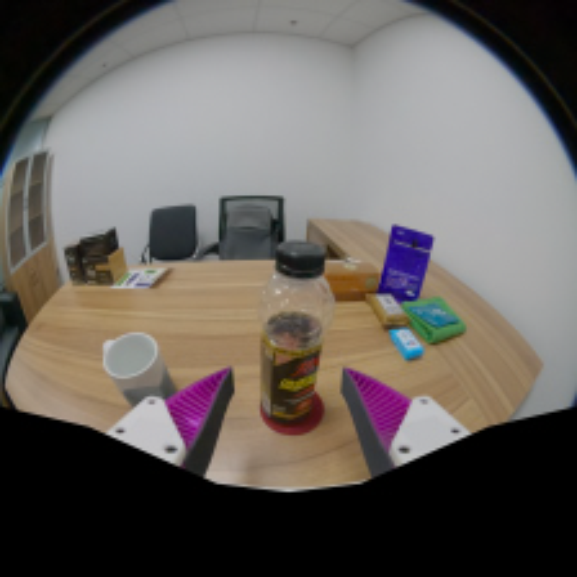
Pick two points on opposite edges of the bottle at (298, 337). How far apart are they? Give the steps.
Physical span ~ 5.6 cm
Edges: (261, 337), (323, 337)
Span in pixels = 323 - 261 = 62 px
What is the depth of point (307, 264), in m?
0.165
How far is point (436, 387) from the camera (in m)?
0.308
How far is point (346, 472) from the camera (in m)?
0.196
